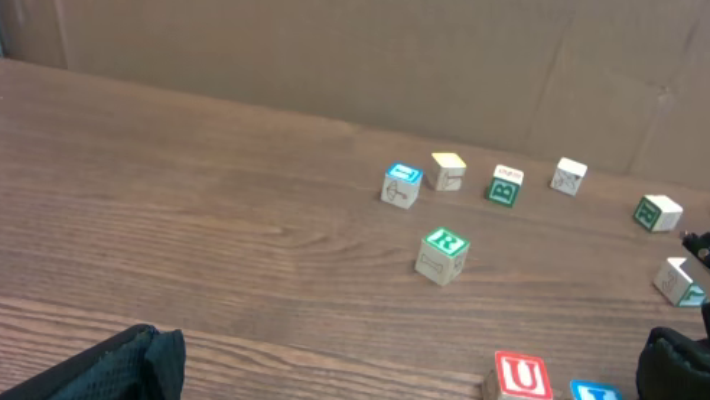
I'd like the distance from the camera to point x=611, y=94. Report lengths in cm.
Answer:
about 55.0cm
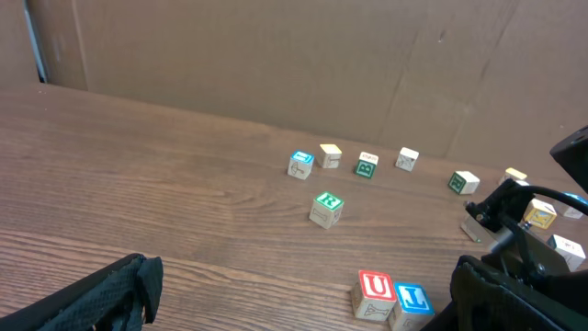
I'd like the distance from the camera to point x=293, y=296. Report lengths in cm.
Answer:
about 28.3cm
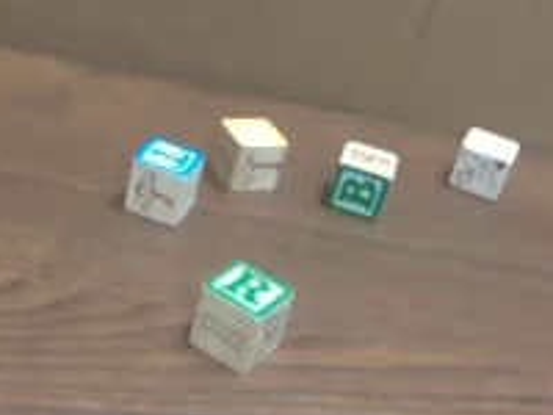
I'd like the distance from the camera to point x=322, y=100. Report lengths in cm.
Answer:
about 63.8cm
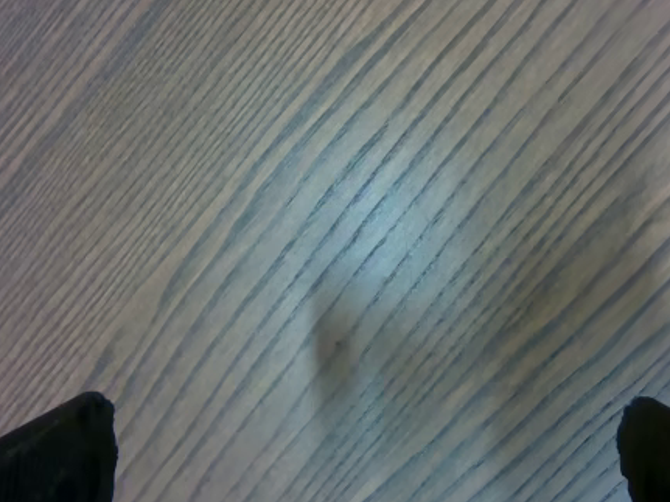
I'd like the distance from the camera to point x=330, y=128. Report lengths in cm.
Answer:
about 20.4cm
